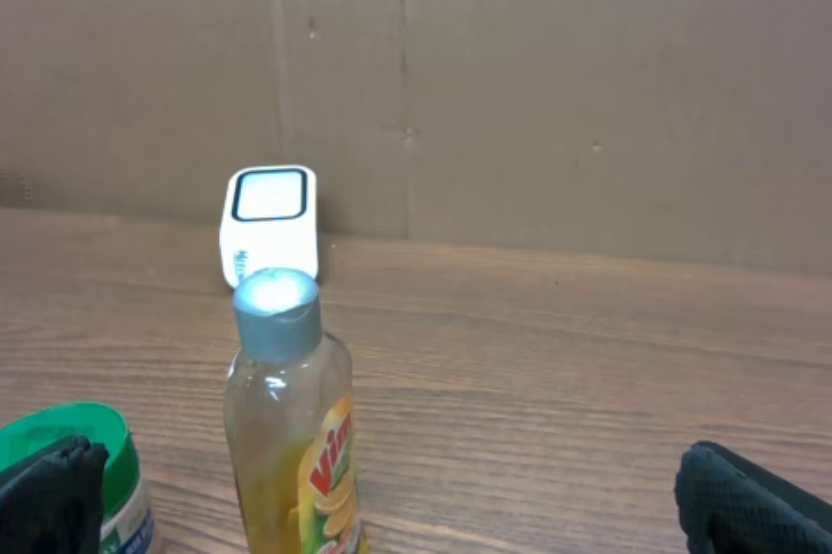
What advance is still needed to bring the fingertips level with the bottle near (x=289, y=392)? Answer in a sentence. Along where the gripper points, the separation between its tips and the bottle near (x=289, y=392) is 9.9cm.
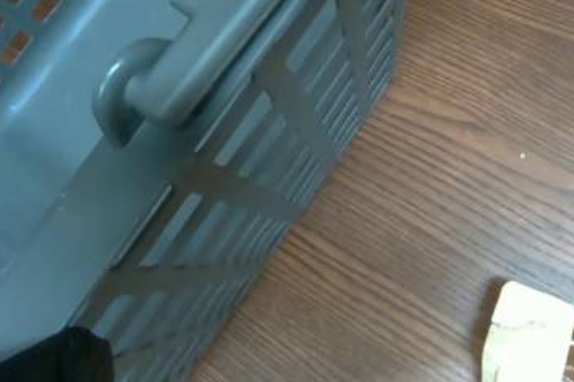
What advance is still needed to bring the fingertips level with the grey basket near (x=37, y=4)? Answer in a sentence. Along where the gripper points, the separation between its tips and the grey basket near (x=37, y=4) is 30.6cm.
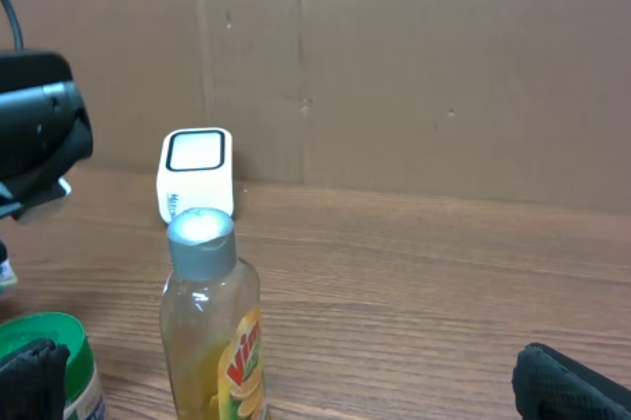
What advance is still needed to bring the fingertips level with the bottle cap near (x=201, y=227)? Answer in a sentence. Along where the gripper points, the separation between its tips and the bottle cap near (x=201, y=227) is 11.0cm.
